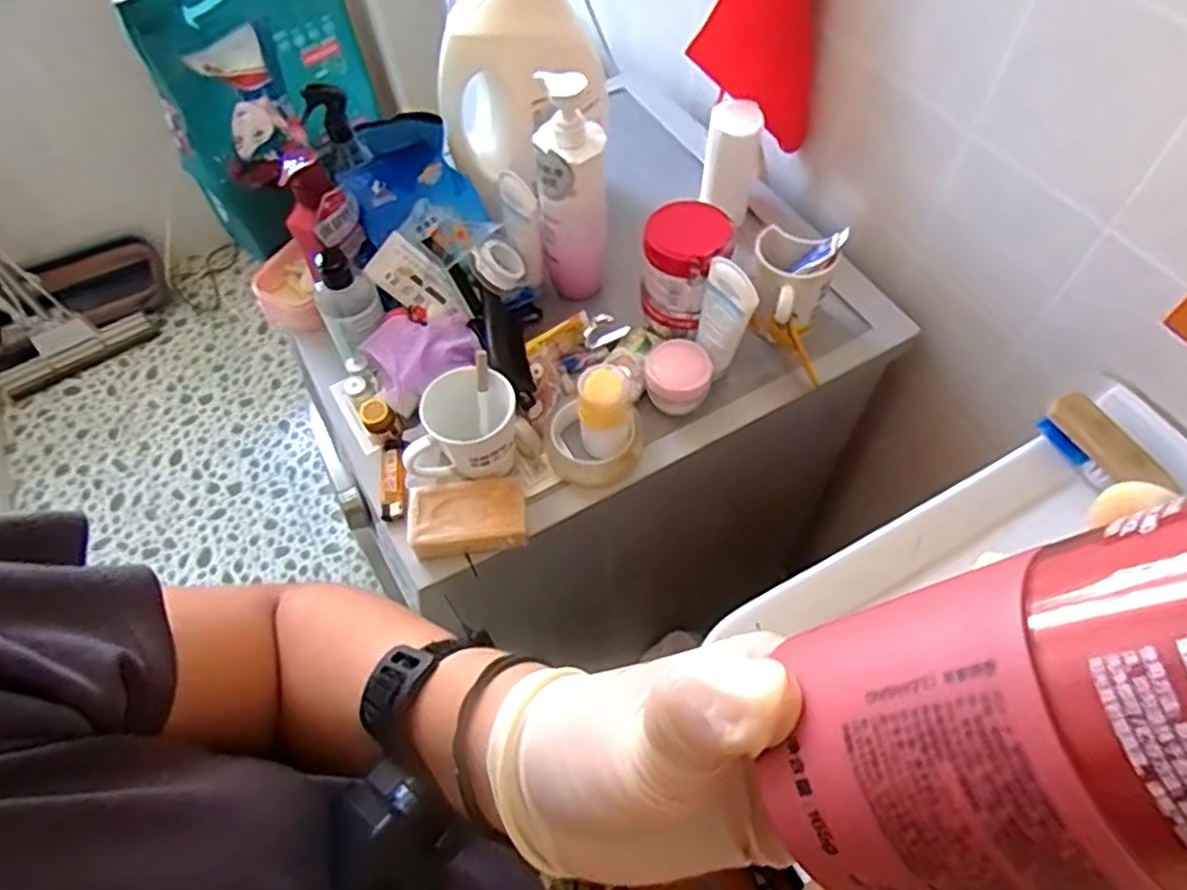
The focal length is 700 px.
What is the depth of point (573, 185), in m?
0.675
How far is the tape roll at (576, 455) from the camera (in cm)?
68.0
